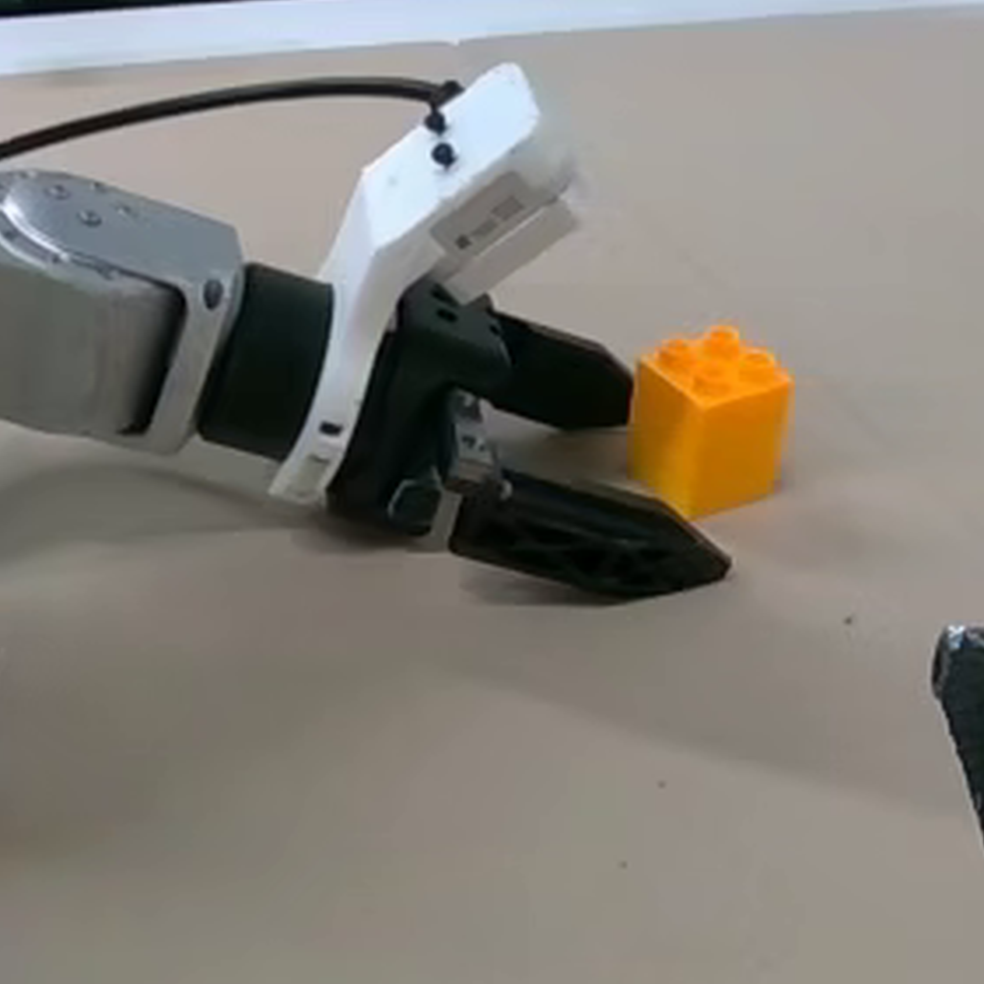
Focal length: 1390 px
Determine the physical width of the yellow-orange cube.
A) 1.2 centimetres
B) 2.2 centimetres
C) 0.6 centimetres
D) 4.1 centimetres
D)
